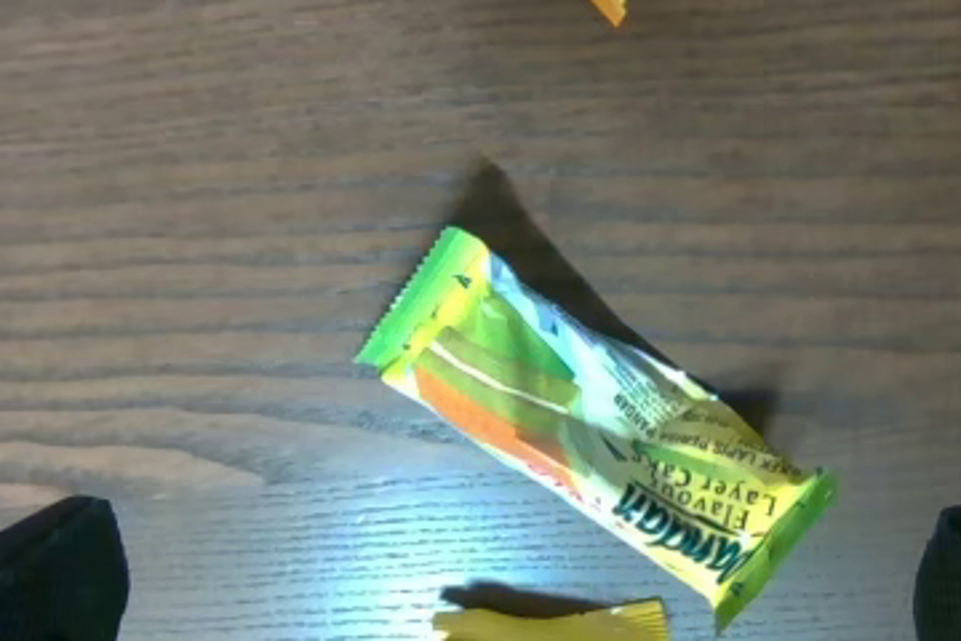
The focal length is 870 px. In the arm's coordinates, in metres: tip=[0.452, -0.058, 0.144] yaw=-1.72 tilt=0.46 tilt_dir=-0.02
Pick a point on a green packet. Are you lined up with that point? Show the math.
Green packet: at (593, 417)
Spot straight below the gripper: (541, 374)
Gap right in the picture ≈ 0.013 m
Gap up in the picture ≈ -0.012 m
Picture right, in the arm's axes = (cos(yaw), sin(yaw)) = (cos(-1.72), sin(-1.72)) = (-0.149, -0.989)
Picture up, in the arm's axes = (-sin(yaw), cos(yaw)) = (0.989, -0.149)
Move = gap right × picture right + gap up × picture up = 0.013 × (-0.149, -0.989) + (-0.012) × (0.989, -0.149) = (-0.014, -0.011) m
Goal = tip + move = (0.452, -0.058) + (-0.014, -0.011) = (0.438, -0.069) m
Length of the move = √((-0.014)² + (-0.011)²) = 0.018 m
Lined up (within 0.02 m)? 0.018 < 0.02, so yes
